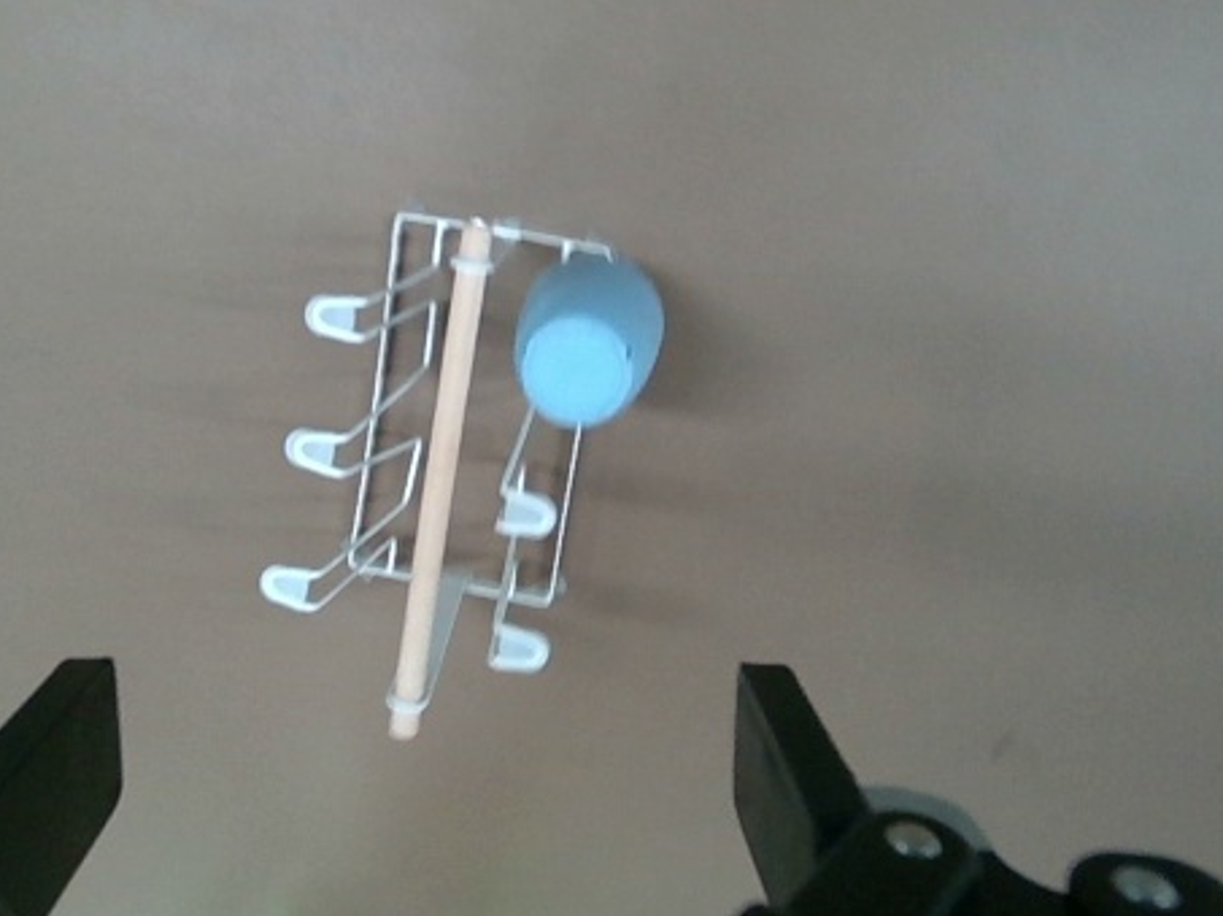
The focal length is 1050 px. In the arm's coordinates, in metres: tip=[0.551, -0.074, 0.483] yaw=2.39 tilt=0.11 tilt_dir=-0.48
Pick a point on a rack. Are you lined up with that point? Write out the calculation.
Rack: pixel (430, 482)
Going straight down, the gripper lands at: (543, 382)
Error right in the image ~ -0.052 m
Error up in the image ~ -0.044 m
Image right, in the arm's axes = (cos(yaw), sin(yaw)) = (cos(2.39), sin(2.39)) = (-0.731, 0.683)
Image up, in the arm's axes = (-sin(yaw), cos(yaw)) = (-0.683, -0.731)
Move = error right * image right + error up * image up = -0.052 * (-0.731, 0.683) + (-0.044) * (-0.683, -0.731) = (0.068, -0.003) m
Target = tip + move = (0.551, -0.074) + (0.068, -0.003) = (0.619, -0.077) m
Distance to move = sqrt(0.068**2 + (-0.003)**2) = 0.068 m
Lined up (within 0.02 m)? 0.068 >= 0.02, so no
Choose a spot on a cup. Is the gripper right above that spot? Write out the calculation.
Cup: pixel (584, 341)
Going straight down, the gripper lands at: (543, 382)
Error right in the image ~ 0.019 m
Error up in the image ~ 0.019 m
Image right, in the arm's axes = (cos(yaw), sin(yaw)) = (cos(2.39), sin(2.39)) = (-0.731, 0.683)
Image up, in the arm's axes = (-sin(yaw), cos(yaw)) = (-0.683, -0.731)
Move = error right * image right + error up * image up = 0.019 * (-0.731, 0.683) + 0.019 * (-0.683, -0.731) = (-0.027, -0.001) m
Target = tip + move = (0.551, -0.074) + (-0.027, -0.001) = (0.524, -0.075) m
Distance to move = sqrt((-0.027)**2 + (-0.001)**2) = 0.027 m
Lined up (within 0.02 m)? 0.027 >= 0.02, so no
